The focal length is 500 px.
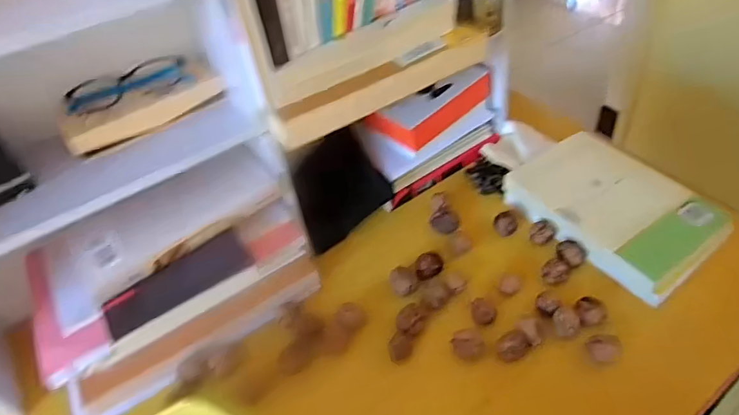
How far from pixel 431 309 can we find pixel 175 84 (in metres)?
0.391

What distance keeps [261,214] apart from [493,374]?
319 mm

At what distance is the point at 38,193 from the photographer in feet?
1.719

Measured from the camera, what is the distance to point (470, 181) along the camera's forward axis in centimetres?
74.3

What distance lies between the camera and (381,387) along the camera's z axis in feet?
1.789

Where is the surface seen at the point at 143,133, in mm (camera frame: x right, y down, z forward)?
(-248, -83, 565)

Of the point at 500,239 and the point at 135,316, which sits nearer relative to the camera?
the point at 135,316

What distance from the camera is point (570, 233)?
0.634 meters

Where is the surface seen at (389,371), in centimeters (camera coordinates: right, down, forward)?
(2.4, 18.1, 55.5)

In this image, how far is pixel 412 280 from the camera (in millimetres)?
625

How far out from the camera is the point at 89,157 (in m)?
0.544

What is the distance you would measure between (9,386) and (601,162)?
82.5 centimetres

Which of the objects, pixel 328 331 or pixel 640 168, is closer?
pixel 328 331

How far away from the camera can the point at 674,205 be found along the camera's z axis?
631 mm

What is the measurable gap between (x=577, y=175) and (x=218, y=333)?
0.529 m

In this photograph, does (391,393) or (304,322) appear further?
(304,322)

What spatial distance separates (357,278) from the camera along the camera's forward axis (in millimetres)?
637

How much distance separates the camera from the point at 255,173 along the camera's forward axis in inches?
23.54

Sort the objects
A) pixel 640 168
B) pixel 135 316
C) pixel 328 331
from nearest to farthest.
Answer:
pixel 135 316
pixel 328 331
pixel 640 168

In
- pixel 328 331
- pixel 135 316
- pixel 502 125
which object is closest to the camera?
pixel 135 316

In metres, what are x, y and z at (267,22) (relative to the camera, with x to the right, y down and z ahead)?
(-0.097, -0.179, 0.481)

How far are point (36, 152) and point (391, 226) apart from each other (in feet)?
1.373

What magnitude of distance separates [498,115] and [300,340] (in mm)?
457
